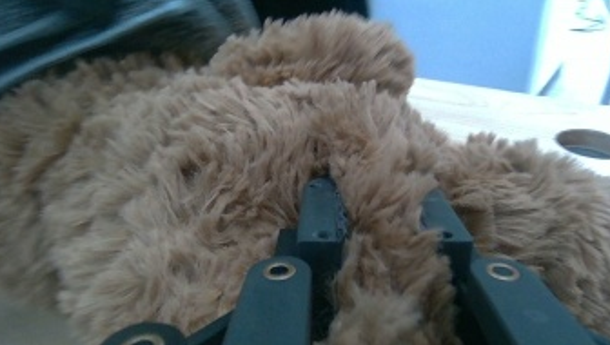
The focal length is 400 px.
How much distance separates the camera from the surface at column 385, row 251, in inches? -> Close to 3.2 in.
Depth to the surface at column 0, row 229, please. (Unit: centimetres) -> Close to 15.4 cm.
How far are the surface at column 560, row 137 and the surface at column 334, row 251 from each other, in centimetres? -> My estimate is 30.6 cm.
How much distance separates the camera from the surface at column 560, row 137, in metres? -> Roughly 0.304 m from the viewpoint.
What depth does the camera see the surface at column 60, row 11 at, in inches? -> 6.2 in or so.
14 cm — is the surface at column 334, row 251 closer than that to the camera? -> yes
